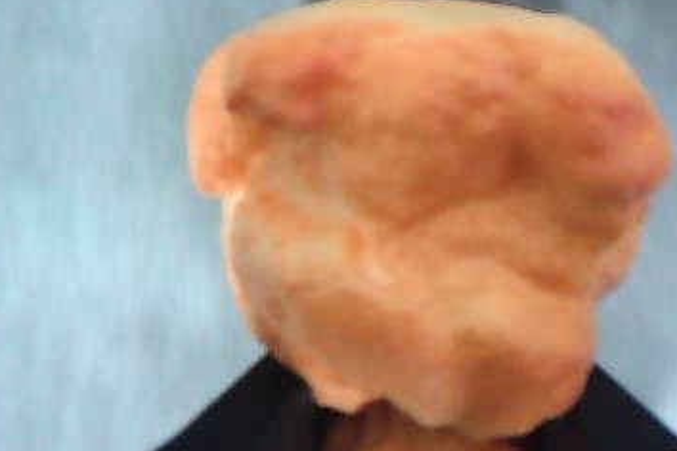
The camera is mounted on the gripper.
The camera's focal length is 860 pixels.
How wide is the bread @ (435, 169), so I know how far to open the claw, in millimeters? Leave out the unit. 48
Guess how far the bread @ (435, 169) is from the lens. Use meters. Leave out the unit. 0.084
